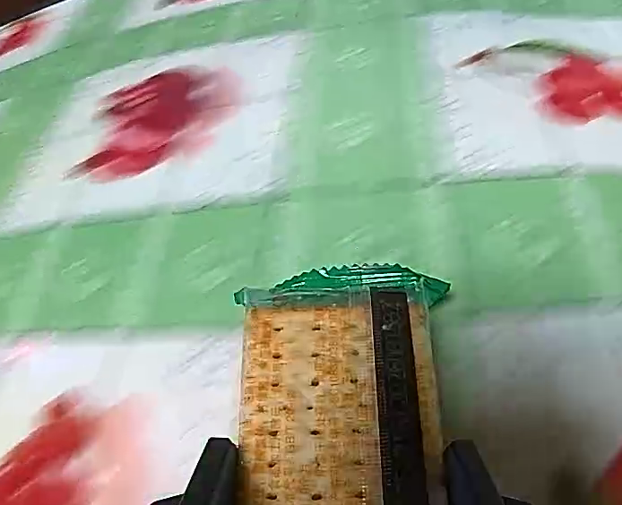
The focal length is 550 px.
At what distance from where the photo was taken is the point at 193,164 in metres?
0.24

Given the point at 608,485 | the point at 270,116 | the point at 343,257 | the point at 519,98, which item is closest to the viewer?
the point at 608,485

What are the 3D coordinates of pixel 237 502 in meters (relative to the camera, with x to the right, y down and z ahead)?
(-0.016, 0.051, 0.104)

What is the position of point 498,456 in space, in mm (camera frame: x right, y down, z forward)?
(49, 53, 132)

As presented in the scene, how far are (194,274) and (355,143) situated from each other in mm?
85

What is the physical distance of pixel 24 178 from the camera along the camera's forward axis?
0.26m

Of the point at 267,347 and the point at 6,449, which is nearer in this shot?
the point at 267,347

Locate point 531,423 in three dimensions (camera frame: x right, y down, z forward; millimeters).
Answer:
(60, 46, 135)

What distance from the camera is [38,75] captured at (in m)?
0.35

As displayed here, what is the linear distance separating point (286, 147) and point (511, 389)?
0.14 meters

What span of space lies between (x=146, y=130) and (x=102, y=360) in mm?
132

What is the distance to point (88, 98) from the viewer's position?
0.31m

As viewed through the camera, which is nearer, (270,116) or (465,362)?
(465,362)

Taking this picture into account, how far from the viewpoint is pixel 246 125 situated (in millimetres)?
248

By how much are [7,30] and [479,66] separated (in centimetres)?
45.5

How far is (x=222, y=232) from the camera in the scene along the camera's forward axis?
0.20m

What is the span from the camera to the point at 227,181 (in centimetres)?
22.4

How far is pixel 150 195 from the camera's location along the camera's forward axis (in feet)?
0.75

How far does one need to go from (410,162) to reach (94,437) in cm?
15.1

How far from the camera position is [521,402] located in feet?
0.46

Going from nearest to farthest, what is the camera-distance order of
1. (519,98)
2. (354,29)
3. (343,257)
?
(343,257)
(519,98)
(354,29)

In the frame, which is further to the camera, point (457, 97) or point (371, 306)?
point (457, 97)

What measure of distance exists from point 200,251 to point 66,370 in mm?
65
